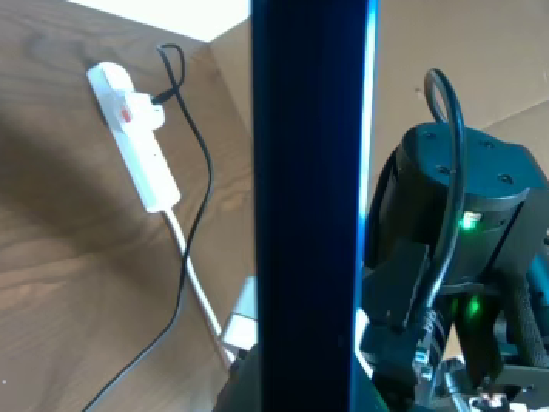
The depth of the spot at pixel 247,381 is 7.7 cm.
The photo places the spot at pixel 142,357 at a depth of 55.3 cm.
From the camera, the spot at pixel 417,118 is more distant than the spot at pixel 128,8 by 15.5 cm.
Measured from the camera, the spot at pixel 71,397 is 45.6 cm away.
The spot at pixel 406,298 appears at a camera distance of 15.6 cm.
